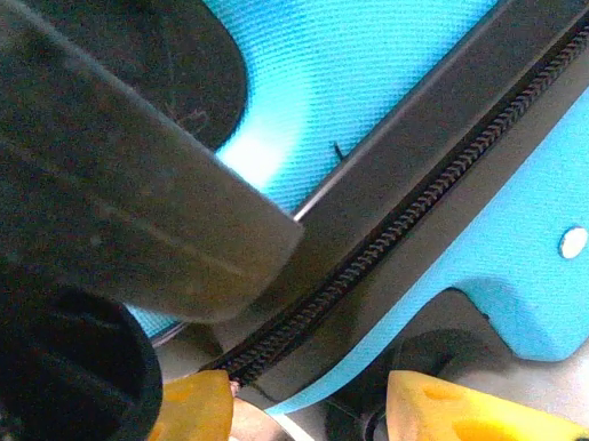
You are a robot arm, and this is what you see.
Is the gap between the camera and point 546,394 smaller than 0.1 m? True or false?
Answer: False.
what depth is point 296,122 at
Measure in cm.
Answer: 10.0 cm.
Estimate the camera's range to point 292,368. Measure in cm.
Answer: 10.8 cm.
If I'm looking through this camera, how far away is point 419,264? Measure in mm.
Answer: 116 mm.
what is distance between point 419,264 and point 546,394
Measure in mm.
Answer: 86 mm.
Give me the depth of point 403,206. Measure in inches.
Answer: 4.3 in.
